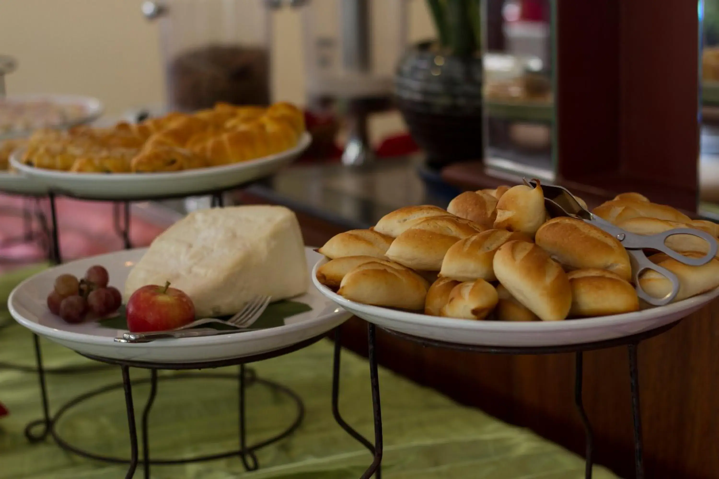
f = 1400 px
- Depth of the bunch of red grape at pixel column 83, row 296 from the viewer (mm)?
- Approximately 1547 millimeters.
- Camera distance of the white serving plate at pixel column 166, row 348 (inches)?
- I'd say 55.0 inches.
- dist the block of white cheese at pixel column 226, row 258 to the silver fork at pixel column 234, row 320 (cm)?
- Looks like 9.2 centimeters.
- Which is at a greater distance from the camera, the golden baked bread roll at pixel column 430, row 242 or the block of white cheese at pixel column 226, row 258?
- The block of white cheese is more distant.
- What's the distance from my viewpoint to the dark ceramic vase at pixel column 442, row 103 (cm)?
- About 221.4 centimeters from the camera.
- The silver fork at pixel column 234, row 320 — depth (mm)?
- Somewhere near 1507 millimeters.
